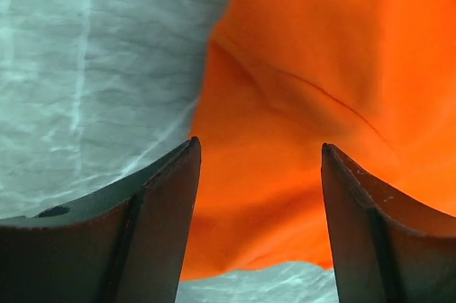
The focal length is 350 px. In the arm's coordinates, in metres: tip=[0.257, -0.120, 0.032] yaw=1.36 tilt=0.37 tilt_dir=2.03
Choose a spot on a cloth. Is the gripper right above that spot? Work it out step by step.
Cloth: at (390, 28)
Where the gripper would land: (248, 115)
Offset right in the picture ≈ 0.064 m
Offset up in the picture ≈ 0.039 m
Picture right, in the arm's axes = (cos(yaw), sin(yaw)) = (cos(1.36), sin(1.36)) = (0.209, 0.978)
Picture up, in the arm's axes = (-sin(yaw), cos(yaw)) = (-0.978, 0.209)
Move = offset right × picture right + offset up × picture up = 0.064 × (0.209, 0.978) + 0.039 × (-0.978, 0.209) = (-0.025, 0.071) m
Goal = tip + move = (0.257, -0.120) + (-0.025, 0.071) = (0.232, -0.049) m
Distance to move = √((-0.025)² + 0.071²) = 0.075 m
Lined up (within 0.02 m)? 0.075 ≥ 0.02, so no
